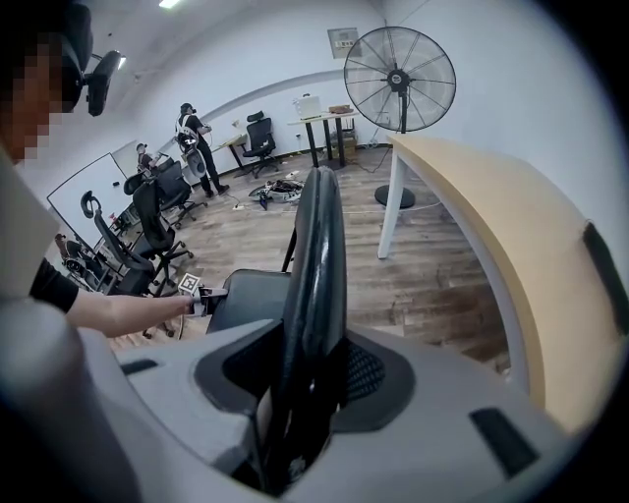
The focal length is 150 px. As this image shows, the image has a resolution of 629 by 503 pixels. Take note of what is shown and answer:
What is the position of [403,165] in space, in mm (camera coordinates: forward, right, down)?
(493, 405, -357)

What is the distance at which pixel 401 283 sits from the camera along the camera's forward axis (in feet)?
2.802

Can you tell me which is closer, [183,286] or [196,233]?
[183,286]

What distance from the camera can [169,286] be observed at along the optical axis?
1299 millimetres

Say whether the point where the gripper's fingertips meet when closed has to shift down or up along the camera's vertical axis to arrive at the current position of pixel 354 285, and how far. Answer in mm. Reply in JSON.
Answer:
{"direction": "down", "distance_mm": 165}

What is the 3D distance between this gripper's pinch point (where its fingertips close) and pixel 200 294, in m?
0.552

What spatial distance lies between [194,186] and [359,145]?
4446 millimetres

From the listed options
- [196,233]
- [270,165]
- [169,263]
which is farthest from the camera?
[270,165]

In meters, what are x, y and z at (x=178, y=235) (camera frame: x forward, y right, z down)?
(1.970, -2.053, -0.274)

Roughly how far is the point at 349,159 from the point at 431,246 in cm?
201.0

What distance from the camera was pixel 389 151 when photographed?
2243mm

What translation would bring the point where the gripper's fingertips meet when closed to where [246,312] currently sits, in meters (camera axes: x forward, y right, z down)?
(0.375, -0.200, 0.161)

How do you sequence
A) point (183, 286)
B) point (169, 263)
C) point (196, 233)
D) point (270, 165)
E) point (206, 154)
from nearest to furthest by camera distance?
point (183, 286) → point (169, 263) → point (196, 233) → point (206, 154) → point (270, 165)

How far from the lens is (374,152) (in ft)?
7.497

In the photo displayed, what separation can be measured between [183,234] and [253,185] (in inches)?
55.20

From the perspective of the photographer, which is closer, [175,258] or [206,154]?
[175,258]

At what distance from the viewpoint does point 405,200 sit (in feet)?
4.205

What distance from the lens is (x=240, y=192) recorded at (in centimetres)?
230.9

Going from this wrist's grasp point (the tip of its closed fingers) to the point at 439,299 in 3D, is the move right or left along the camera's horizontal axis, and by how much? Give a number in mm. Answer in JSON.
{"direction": "right", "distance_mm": 854}

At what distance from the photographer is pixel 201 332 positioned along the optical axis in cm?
91.7

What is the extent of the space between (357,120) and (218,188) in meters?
2.928

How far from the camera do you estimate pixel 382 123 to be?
0.880 m

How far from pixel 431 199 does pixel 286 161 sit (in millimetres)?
2659

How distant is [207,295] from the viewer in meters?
0.501

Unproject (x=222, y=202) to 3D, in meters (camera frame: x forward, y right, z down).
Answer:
(2.213, -1.366, -0.819)

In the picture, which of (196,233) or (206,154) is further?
(206,154)

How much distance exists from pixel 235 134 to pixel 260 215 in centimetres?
248.3
